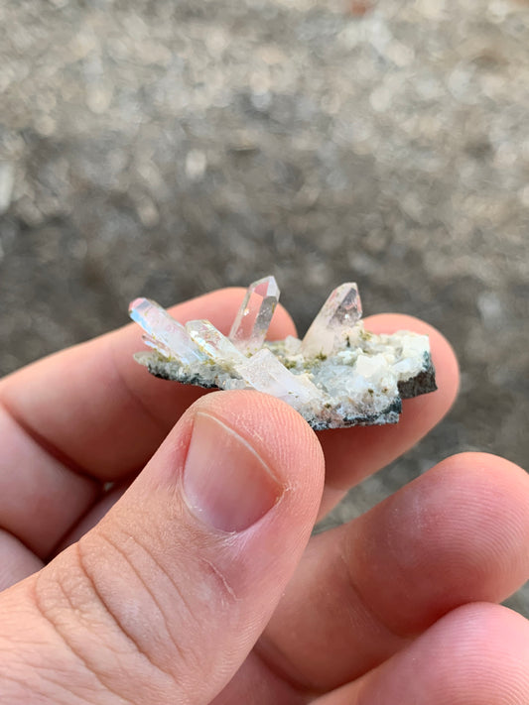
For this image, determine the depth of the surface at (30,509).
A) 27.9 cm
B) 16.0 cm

B

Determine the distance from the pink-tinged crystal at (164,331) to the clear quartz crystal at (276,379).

1.6 cm

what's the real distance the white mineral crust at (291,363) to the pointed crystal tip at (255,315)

0.8 cm

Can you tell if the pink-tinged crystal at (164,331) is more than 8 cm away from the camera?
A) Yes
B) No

A

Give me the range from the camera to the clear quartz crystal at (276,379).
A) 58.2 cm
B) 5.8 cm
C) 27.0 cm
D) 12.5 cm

D

